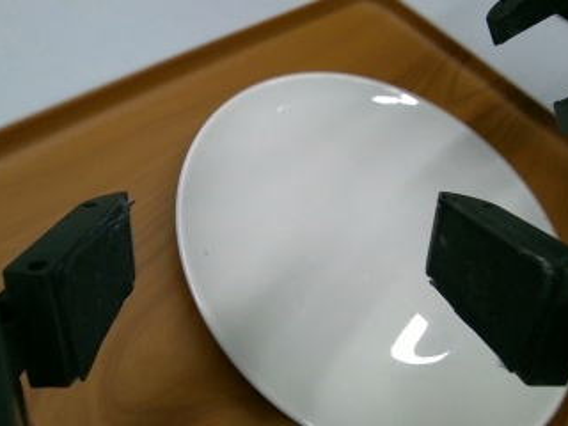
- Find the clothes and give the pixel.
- Can't see any clothes.
- Along the viewing direction, how far away is the plate at pixel (341,231)?
- 20.4cm.
- What is the distance between pixel (27,91) and pixel (293,304), measured point to point?
- 17.9cm.
- Tell me the distance between the camera and pixel (302,327).
- 17.1cm.
